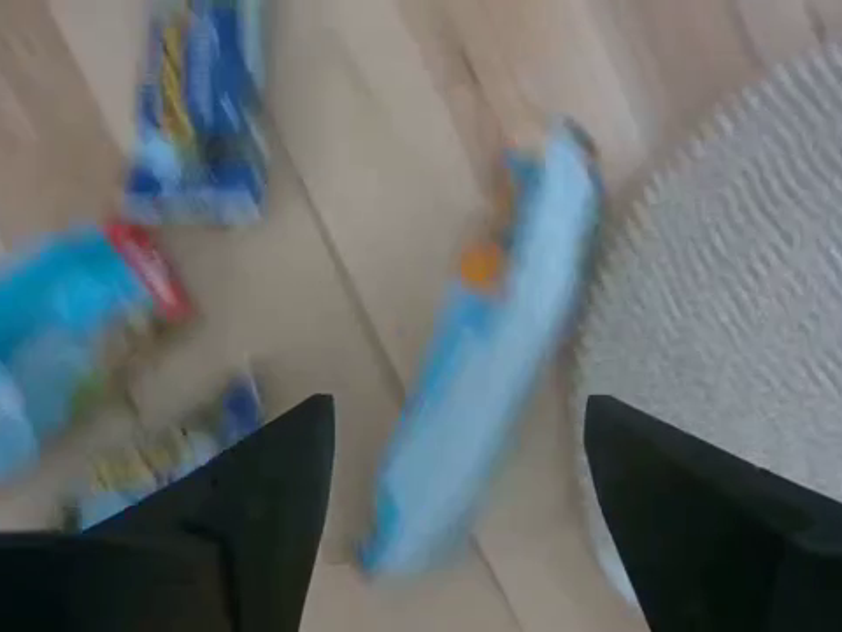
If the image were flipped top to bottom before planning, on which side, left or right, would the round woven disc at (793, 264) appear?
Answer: right
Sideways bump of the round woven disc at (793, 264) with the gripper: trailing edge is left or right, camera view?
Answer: left
